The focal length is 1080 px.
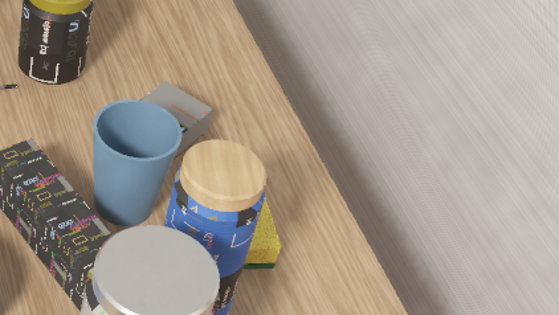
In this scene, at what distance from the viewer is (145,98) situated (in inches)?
37.93

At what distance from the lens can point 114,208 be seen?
2.853ft

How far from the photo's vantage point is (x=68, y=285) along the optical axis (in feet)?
2.672

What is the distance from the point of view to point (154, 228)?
68.9 centimetres

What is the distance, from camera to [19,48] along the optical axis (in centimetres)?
98.2

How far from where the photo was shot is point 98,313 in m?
0.653

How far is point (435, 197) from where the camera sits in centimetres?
114.3
